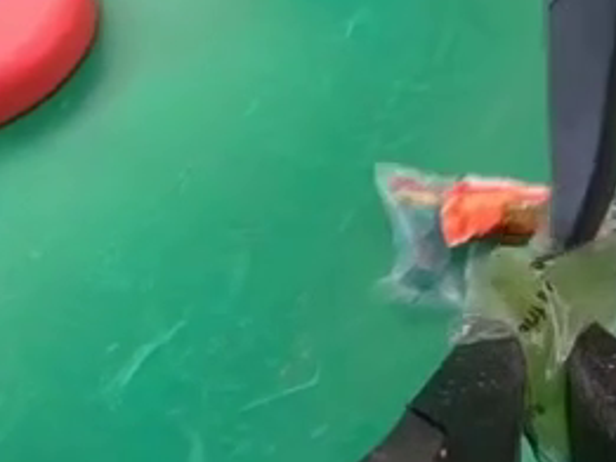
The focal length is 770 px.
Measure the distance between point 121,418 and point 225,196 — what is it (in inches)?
4.15

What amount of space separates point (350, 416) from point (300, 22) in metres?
0.211

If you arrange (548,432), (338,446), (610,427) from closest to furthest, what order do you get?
(610,427) < (548,432) < (338,446)

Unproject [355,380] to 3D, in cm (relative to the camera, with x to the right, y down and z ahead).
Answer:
(2.0, 6.2, 31.8)

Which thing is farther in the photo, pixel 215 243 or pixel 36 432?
pixel 215 243

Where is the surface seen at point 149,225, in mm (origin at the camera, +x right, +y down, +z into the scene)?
(-68, -3, 362)

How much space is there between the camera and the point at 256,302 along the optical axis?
0.339m

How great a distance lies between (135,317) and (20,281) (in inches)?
2.08

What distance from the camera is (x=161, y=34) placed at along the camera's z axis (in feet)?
1.359

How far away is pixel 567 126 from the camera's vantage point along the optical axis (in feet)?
0.345

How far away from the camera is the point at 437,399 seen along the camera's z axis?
77 millimetres

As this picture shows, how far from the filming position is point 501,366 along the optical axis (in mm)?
85

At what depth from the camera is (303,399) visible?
317 mm

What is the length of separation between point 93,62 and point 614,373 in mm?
370

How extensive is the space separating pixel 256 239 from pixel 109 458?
106 millimetres

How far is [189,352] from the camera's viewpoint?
332 millimetres

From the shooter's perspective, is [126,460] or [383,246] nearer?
[126,460]

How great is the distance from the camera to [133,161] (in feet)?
1.244

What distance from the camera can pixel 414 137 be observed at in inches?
14.60

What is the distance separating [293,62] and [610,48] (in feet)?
1.015

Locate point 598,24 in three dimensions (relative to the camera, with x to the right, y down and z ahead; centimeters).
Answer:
(4.0, -2.9, 10.0)

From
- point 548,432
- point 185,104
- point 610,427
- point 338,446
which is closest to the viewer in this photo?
point 610,427
